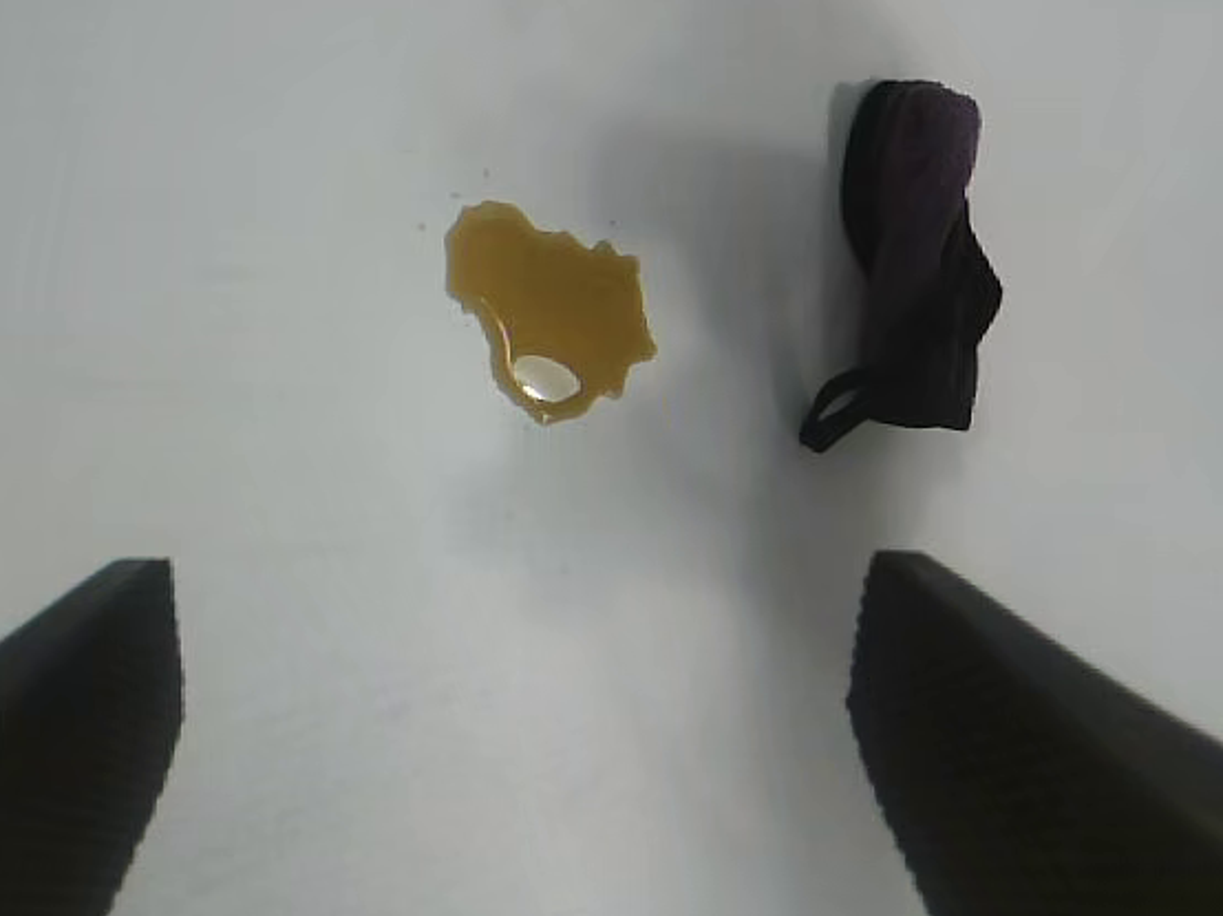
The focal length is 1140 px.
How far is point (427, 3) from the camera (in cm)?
30.0
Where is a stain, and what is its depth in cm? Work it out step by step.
Location: (557, 303)
Opposite edges: (504, 203), (606, 394)
Size in pixels = sqrt((606 - 504)**2 + (394 - 203)**2) = 217 px
Real size ~ 6.4 cm
Distance = focal length * real size / size in pixels = 1140 * 6.4 / 217 = 33.6 cm
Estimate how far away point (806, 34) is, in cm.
37.0
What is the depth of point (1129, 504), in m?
0.47
